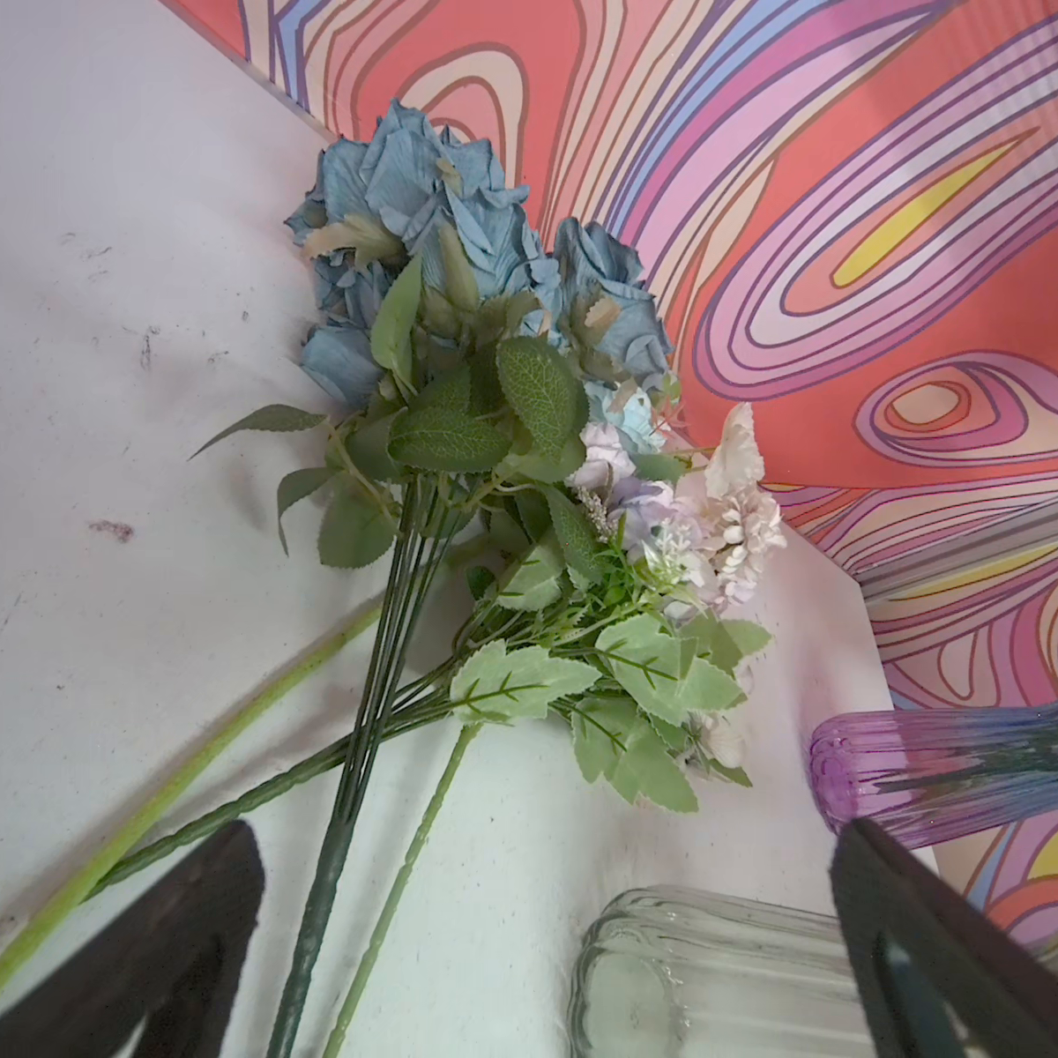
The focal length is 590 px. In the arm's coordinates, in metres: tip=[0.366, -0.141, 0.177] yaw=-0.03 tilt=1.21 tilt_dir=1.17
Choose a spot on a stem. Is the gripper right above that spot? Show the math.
Stem: pixel (396, 890)
Going straight down, the gripper lands at: (186, 913)
Error right in the picture ≈ 0.073 m
Error up in the picture ≈ 0.008 m
Picture right, in the arm's axes = (cos(yaw), sin(yaw)) = (cos(-0.03), sin(-0.03)) = (1.000, -0.030)
Picture up, in the arm's axes = (-sin(yaw), cos(yaw)) = (0.030, 1.000)
Move = error right × picture right + error up × picture up = 0.073 × (1.000, -0.030) + 0.008 × (0.030, 1.000) = (0.073, 0.006) m
New position = tip + move = (0.366, -0.141) + (0.073, 0.006) = (0.439, -0.135) m
Length of the move = √(0.073² + 0.006²) = 0.073 m
Lined up (within 0.02 m)? 0.073 ≥ 0.02, so no
